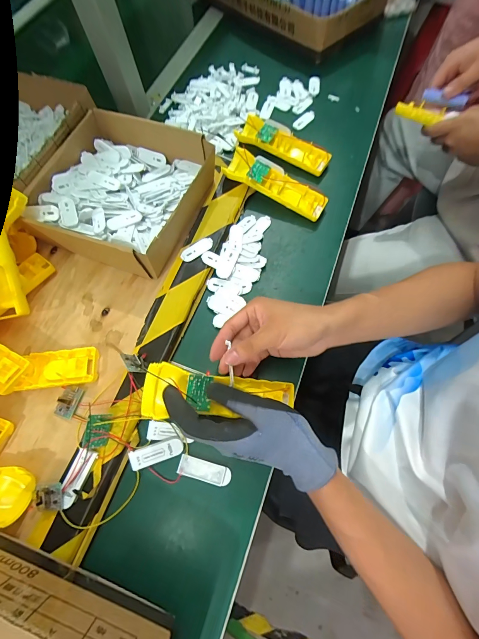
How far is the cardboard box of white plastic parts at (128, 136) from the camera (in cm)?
42.7
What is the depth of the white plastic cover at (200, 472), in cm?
32.7
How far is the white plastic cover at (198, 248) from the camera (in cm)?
42.0
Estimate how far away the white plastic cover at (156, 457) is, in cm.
32.9
